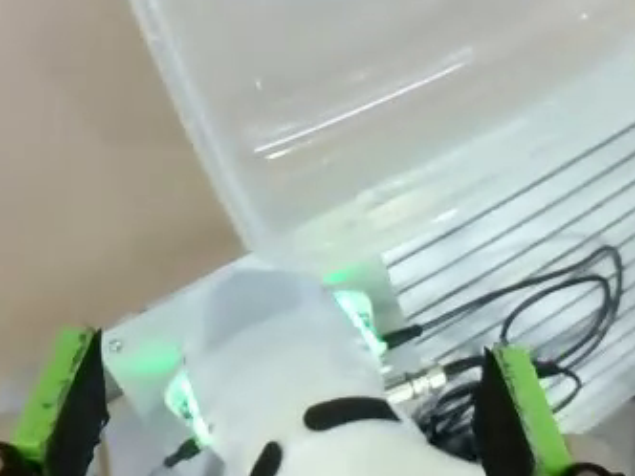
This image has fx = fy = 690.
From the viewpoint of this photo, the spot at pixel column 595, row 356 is 735 mm away.
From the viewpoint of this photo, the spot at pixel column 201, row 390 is 491 mm away.
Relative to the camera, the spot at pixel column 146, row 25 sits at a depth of 325 mm.
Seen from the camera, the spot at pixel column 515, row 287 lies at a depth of 653 mm.
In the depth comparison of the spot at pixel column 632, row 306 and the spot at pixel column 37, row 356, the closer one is the spot at pixel column 37, row 356.
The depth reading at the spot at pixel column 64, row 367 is 124 mm.
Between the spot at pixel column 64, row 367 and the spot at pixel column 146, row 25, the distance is 243 mm.
